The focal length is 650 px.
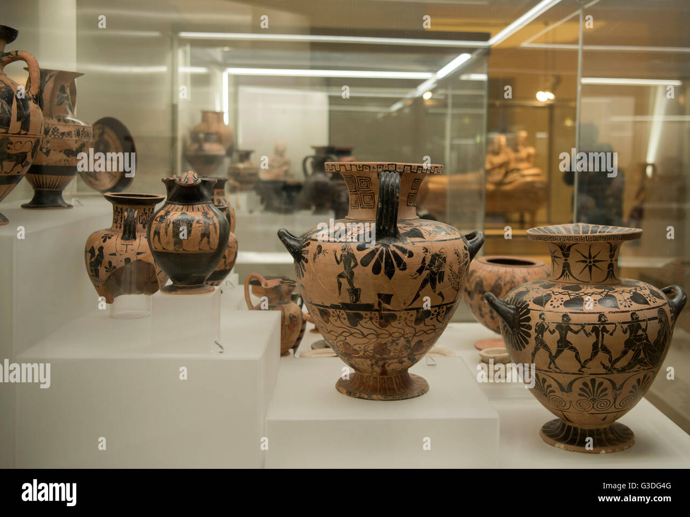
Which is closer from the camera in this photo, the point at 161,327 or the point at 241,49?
the point at 161,327

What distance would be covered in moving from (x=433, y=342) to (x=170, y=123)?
2.59m

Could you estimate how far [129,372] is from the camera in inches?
75.7

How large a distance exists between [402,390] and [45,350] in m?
1.12

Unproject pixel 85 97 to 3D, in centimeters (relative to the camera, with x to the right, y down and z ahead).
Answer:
(-143, -89, 356)

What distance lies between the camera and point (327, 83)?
156 inches

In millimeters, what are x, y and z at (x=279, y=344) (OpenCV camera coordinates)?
(-246, 324, 2428)

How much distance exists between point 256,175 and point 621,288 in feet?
8.42

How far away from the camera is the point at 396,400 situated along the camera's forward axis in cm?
207

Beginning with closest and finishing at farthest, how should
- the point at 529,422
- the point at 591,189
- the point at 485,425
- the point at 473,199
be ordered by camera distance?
1. the point at 485,425
2. the point at 529,422
3. the point at 591,189
4. the point at 473,199

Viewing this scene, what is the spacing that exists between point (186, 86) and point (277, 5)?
761 mm

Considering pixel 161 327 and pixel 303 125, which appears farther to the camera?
pixel 303 125

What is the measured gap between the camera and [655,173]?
3017 millimetres

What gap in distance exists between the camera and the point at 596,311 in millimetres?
1848

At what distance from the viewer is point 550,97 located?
13.7 feet

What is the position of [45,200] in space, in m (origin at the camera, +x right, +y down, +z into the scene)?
(-1.24, -0.24, 2.67)

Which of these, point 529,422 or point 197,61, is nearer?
point 529,422

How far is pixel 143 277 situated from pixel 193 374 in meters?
0.68

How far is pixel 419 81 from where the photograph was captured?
4.00 m

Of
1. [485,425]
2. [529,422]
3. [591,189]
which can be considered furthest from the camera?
[591,189]

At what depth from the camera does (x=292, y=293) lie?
8.84ft

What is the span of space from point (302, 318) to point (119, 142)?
63.2 inches

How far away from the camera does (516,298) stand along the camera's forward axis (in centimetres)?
201
